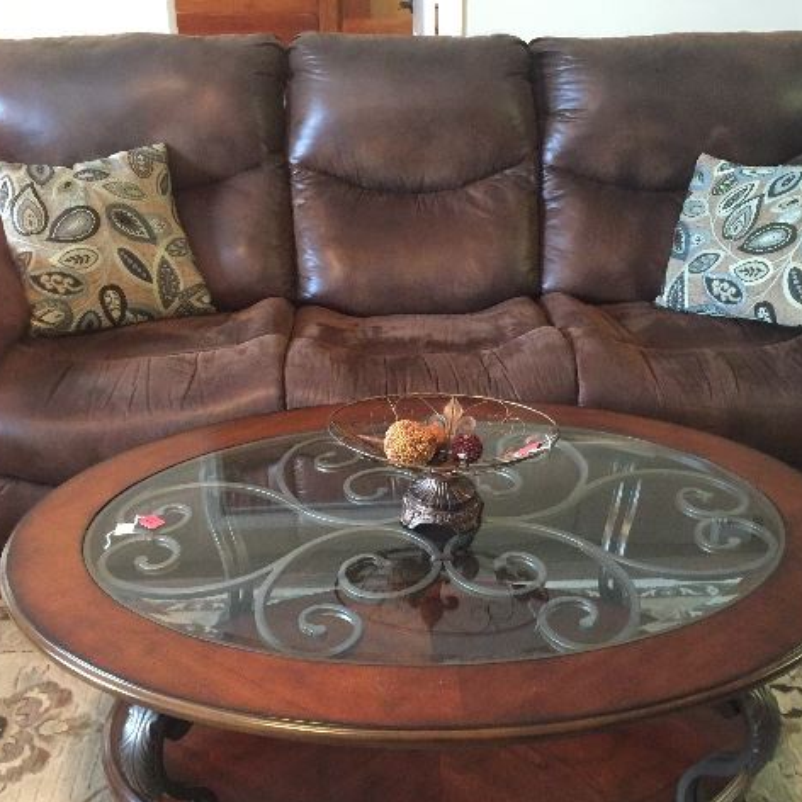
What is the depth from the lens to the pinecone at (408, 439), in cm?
126.2
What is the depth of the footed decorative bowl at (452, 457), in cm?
128.8
